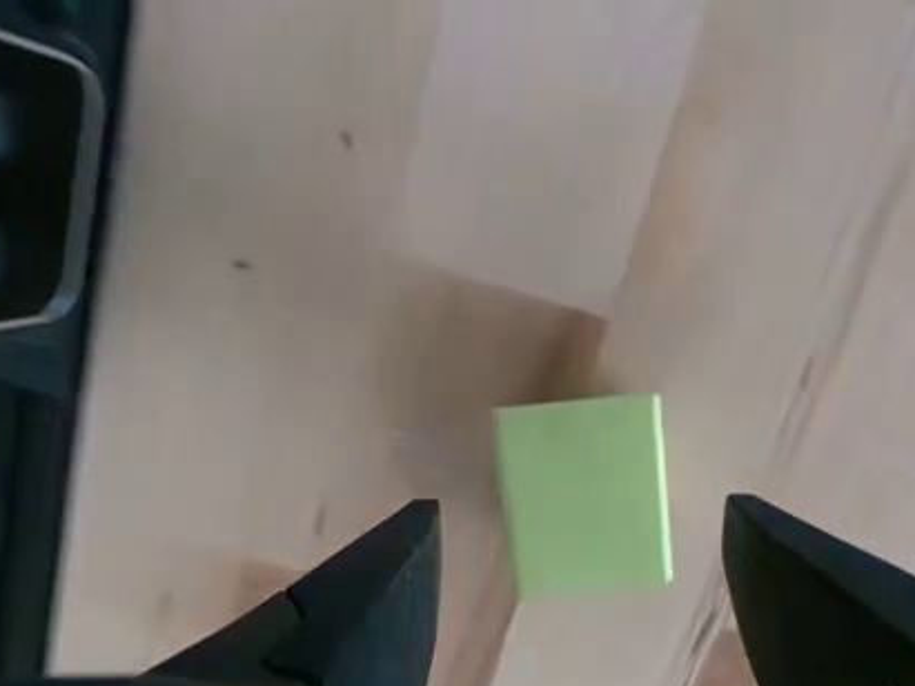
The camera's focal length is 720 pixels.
Q1. How far must the jaws travel forward to reach the level of the yellow-green block? I need it in cm. Round it. Say it as you would aloud.
A1. two centimetres

